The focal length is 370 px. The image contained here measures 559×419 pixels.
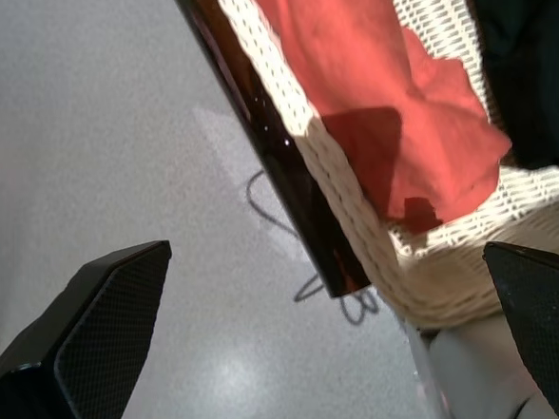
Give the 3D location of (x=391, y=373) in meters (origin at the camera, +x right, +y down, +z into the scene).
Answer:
(0.193, 0.285, 0.632)

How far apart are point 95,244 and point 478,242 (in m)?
0.683

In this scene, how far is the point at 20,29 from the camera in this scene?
730 mm

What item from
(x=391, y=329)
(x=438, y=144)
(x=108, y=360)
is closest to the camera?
(x=108, y=360)

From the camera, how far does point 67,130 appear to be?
72.3 cm

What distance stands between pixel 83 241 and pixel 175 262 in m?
0.197

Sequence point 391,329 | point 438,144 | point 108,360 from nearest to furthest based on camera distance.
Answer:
point 108,360 < point 438,144 < point 391,329

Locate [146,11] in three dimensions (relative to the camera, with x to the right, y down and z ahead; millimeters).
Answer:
(-238, -356, 675)

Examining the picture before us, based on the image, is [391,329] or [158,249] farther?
[391,329]

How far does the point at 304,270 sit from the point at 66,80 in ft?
1.896

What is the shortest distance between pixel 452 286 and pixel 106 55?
714 millimetres

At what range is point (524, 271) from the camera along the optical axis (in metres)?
0.089

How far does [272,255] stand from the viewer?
662 mm

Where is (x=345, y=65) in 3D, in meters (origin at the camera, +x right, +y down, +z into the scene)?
(0.036, -0.080, 0.206)

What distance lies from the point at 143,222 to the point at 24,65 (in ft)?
1.287

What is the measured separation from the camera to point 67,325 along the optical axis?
0.067 metres

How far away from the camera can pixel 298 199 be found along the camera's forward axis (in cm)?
28.0

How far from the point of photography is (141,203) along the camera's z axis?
70.2 centimetres

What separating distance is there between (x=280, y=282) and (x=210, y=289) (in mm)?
132

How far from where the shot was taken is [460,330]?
0.221 metres

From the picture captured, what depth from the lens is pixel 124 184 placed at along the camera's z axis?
2.319ft

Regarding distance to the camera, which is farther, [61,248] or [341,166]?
[61,248]
